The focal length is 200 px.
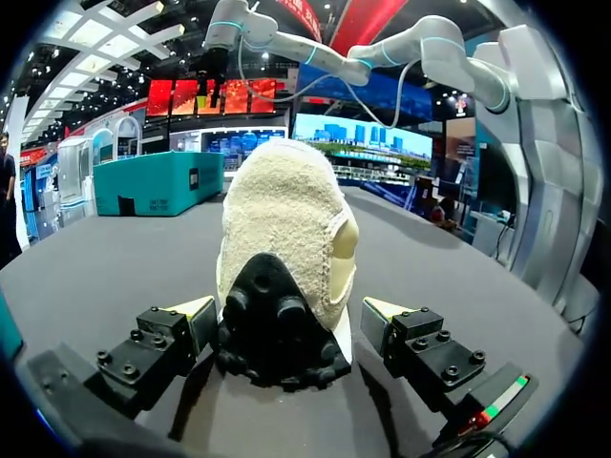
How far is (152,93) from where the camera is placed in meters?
3.66

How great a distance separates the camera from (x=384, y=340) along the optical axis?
0.251 ft

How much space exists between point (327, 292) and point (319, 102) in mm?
3095

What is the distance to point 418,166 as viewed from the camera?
2.41m

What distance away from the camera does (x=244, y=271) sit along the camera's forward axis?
0.221 feet

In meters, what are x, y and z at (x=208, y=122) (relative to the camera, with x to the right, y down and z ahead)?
(-2.468, -2.883, 4.557)

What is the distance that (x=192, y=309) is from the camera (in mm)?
81

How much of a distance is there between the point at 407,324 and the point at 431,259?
0.766 feet

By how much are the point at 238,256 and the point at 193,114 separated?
6.06 metres

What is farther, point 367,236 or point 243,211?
point 367,236

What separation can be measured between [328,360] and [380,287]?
120 mm

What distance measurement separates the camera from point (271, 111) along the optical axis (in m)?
4.70

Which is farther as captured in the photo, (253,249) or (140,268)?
(140,268)

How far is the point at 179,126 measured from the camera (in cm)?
443.7

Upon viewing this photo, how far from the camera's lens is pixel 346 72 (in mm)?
540

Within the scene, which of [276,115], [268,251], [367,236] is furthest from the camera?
[276,115]

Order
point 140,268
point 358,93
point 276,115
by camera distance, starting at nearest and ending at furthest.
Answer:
point 140,268, point 358,93, point 276,115

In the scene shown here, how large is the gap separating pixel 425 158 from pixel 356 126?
1.14 m

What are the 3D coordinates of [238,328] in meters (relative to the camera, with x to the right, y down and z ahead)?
(-0.024, 0.039, 0.069)

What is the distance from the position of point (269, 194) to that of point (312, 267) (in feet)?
0.10

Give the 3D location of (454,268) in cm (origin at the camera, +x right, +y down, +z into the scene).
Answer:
(21.6, 5.6, 21.6)

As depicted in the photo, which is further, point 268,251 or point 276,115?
point 276,115

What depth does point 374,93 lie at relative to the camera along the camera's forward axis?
6.935 feet
